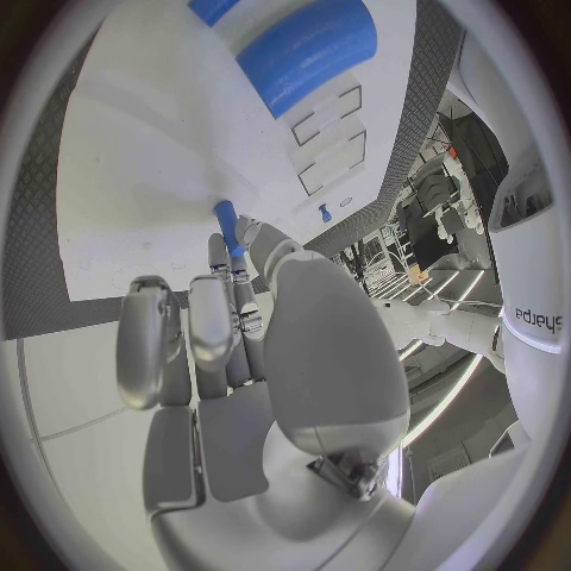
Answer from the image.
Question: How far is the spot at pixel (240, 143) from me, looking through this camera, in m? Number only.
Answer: 0.092

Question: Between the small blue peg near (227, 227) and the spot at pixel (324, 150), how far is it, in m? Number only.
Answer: 0.096

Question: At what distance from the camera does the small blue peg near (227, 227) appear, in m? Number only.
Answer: 0.126

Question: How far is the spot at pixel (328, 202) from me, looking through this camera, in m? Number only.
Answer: 0.216

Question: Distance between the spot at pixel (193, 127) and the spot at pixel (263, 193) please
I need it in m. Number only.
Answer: 0.089

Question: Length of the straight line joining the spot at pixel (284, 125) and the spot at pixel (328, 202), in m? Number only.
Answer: 0.142

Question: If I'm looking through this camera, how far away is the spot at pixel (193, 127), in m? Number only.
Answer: 0.068

